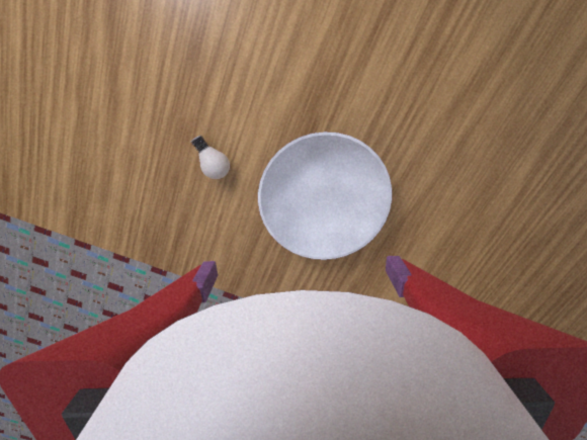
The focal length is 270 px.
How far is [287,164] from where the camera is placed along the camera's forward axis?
1.088 feet

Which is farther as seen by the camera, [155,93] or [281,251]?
[281,251]

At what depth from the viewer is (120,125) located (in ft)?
1.104

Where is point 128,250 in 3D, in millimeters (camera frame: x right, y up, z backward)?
(-245, -45, -404)

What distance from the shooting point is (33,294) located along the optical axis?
1.354 m

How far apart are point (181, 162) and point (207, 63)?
0.406 ft

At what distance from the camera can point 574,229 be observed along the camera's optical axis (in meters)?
0.364

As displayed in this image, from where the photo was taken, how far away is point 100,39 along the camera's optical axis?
0.302 metres

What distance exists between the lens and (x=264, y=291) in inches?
16.62

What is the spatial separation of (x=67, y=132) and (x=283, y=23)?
0.984 ft

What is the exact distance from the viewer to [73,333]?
1.439m

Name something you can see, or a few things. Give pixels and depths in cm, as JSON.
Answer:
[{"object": "bowl", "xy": [325, 195], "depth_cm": 35.6}, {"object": "bulb", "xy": [211, 159], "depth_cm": 31.6}]

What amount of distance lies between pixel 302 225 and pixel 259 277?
0.367 feet

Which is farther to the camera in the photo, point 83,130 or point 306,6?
point 83,130

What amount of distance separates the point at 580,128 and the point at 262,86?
15.14 inches

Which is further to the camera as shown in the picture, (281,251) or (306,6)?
(281,251)

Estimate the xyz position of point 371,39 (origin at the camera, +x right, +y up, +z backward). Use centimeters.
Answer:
(8.7, 19.9, -29.1)

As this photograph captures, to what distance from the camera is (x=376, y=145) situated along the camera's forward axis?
0.333m
